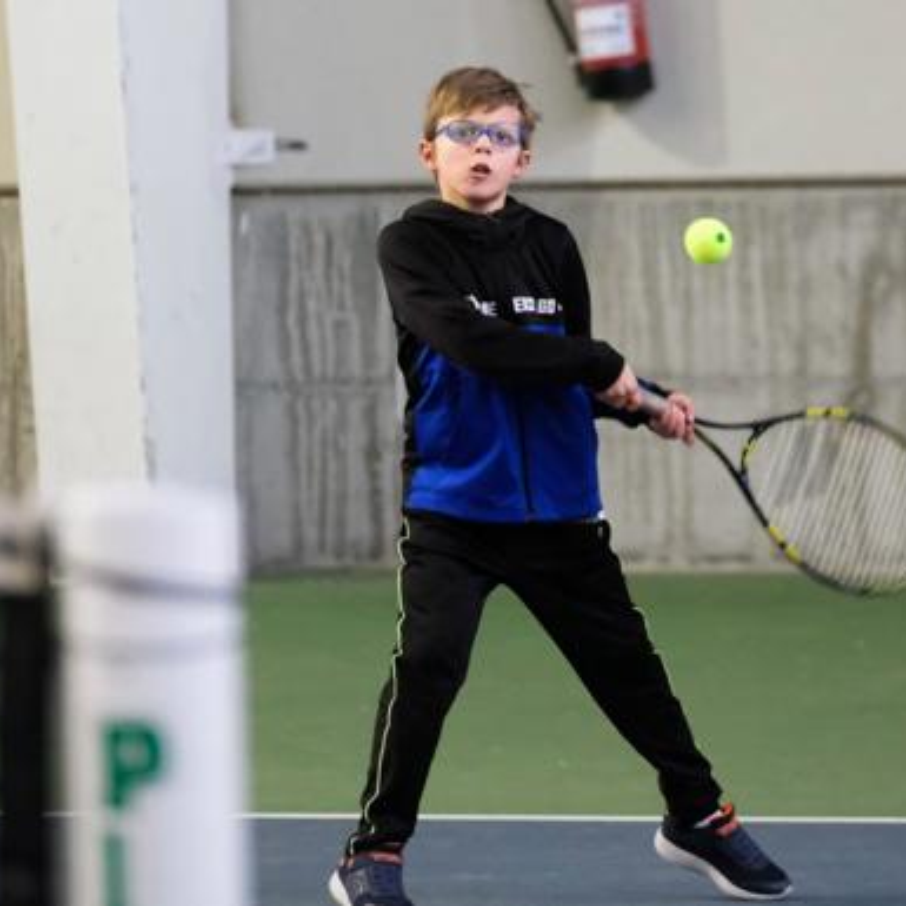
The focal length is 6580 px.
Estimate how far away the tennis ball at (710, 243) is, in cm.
1357.5
